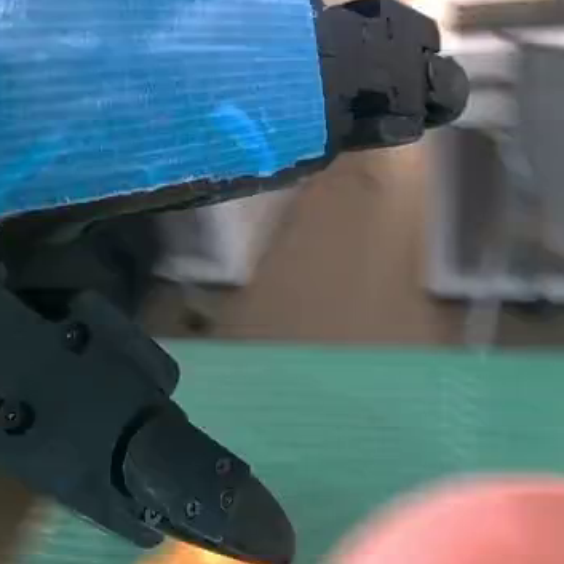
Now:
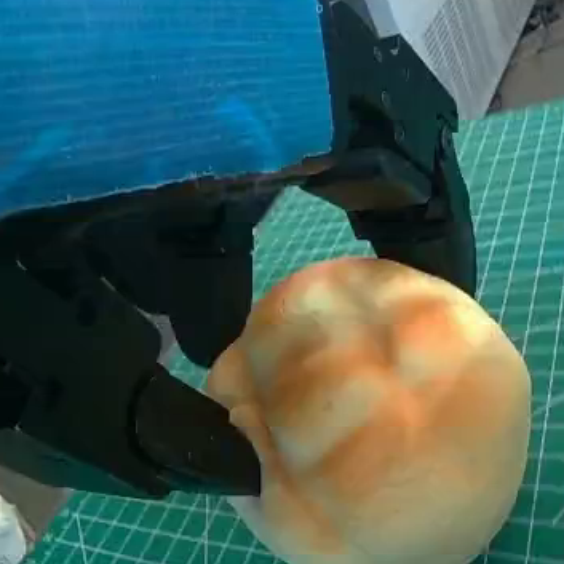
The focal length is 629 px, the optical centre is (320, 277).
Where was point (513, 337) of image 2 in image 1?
hidden
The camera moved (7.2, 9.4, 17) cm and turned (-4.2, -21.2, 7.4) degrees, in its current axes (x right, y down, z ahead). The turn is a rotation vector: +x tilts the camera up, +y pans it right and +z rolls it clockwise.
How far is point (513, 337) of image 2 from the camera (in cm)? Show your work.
Same point in image 1: hidden, so can't triangulate
Estimated depth ≈ 20.3 cm
